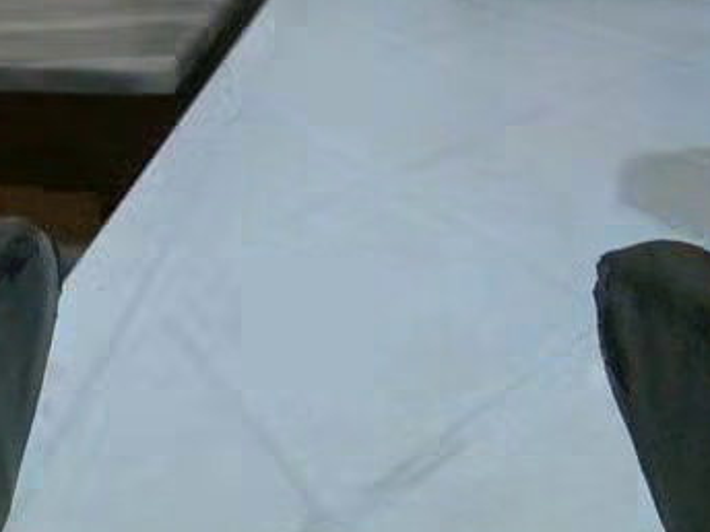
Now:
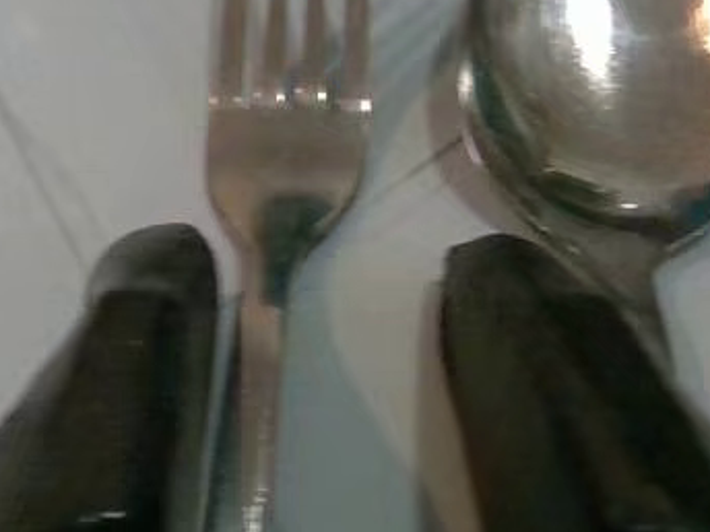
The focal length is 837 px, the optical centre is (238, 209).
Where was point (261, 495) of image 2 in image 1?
out of view
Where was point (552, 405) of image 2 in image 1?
on the gripper
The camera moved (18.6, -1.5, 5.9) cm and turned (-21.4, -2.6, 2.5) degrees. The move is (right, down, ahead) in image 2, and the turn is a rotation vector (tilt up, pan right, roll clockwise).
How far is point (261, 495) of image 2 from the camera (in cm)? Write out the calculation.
Match in image 1: out of view, so can't triangulate
Estimated depth ≈ 8.9 cm
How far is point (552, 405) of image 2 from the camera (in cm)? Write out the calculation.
Match in image 1: it moves with the camera, so can't triangulate
Estimated depth ≈ 7.1 cm
